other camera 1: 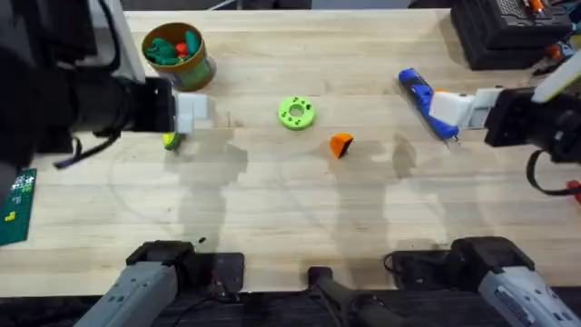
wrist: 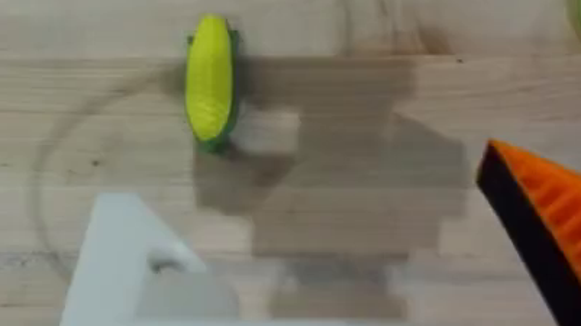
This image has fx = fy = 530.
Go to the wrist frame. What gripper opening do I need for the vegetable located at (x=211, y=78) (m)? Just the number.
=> 0.034
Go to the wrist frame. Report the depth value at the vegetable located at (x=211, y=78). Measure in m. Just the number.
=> 0.350
